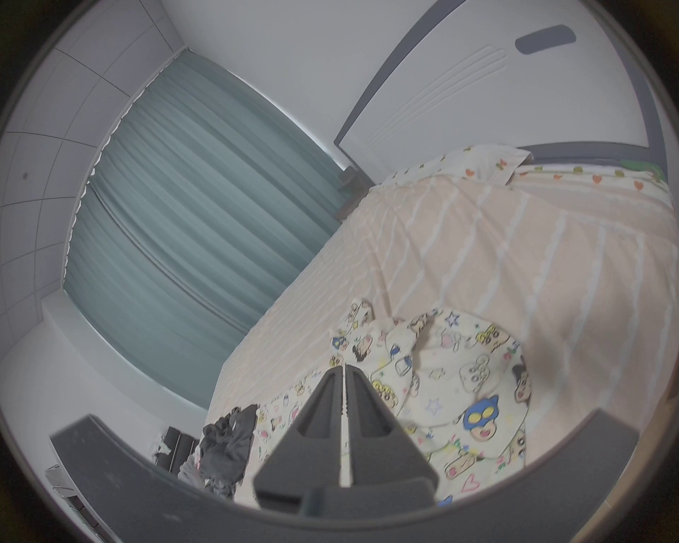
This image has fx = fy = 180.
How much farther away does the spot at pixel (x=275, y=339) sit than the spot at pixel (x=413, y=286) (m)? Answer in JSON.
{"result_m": 0.460}
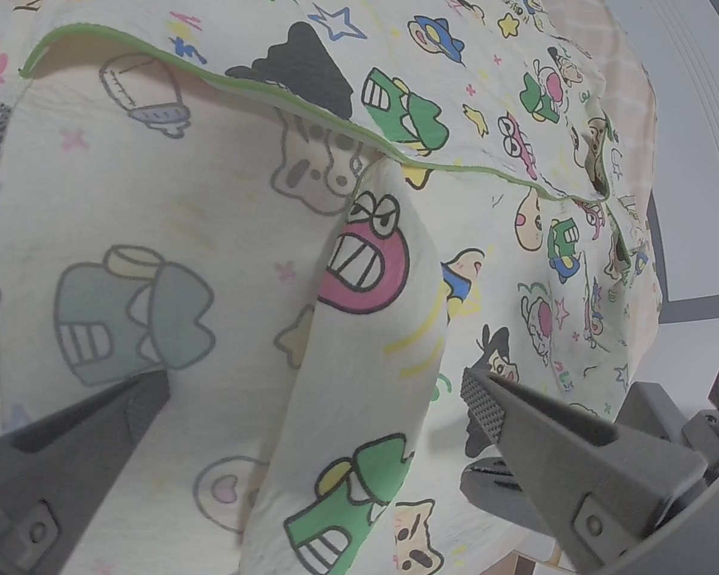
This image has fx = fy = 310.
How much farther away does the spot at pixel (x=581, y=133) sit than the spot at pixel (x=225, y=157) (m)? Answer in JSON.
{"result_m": 0.188}
